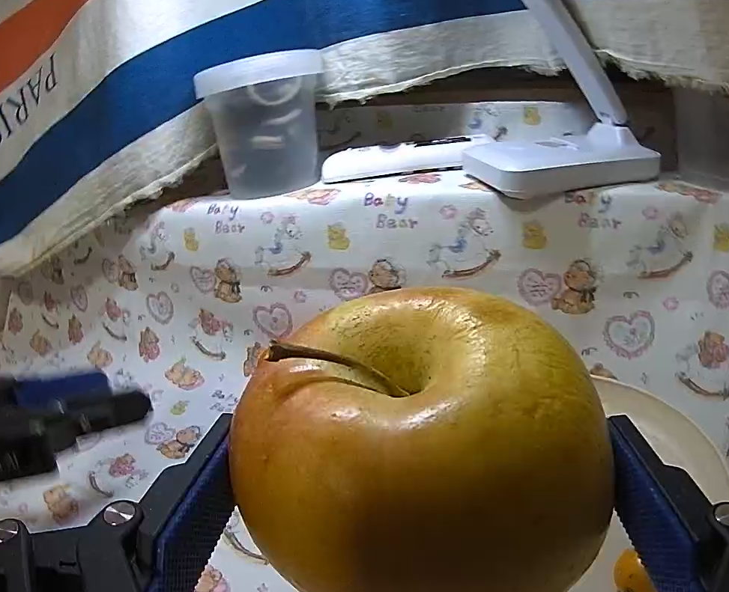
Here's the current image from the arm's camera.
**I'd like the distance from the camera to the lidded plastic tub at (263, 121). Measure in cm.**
About 31.6 cm from the camera.

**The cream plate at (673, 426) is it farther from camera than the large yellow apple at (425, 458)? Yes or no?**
yes

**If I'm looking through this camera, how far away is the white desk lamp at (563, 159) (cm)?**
About 25.5 cm from the camera.

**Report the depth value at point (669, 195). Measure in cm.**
About 23.9 cm from the camera.

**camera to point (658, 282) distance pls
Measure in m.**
Around 0.255 m.

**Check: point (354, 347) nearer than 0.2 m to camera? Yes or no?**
yes

